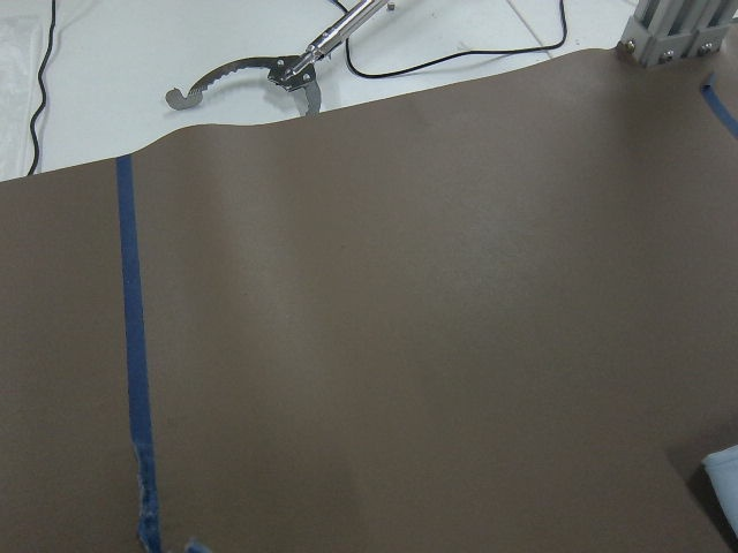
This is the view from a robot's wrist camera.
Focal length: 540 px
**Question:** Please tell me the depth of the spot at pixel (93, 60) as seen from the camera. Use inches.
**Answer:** The depth is 23 in.

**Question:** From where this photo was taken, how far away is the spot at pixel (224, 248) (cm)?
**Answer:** Around 32 cm.

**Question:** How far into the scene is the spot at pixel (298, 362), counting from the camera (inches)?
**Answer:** About 11 in.

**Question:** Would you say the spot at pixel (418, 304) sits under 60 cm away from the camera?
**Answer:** Yes.

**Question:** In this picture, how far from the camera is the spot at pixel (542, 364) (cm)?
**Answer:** Somewhere near 27 cm.

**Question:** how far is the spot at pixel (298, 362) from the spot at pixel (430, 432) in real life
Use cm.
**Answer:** My estimate is 8 cm.

